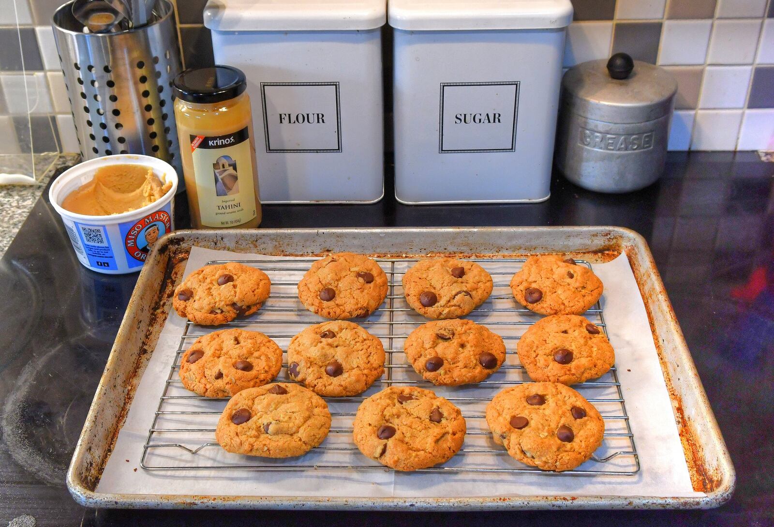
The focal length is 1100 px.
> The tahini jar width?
6.5 cm.
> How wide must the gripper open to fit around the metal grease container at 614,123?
13.0 cm.
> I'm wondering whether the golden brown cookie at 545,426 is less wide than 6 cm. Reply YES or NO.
NO.
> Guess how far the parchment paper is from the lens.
79.9 cm.
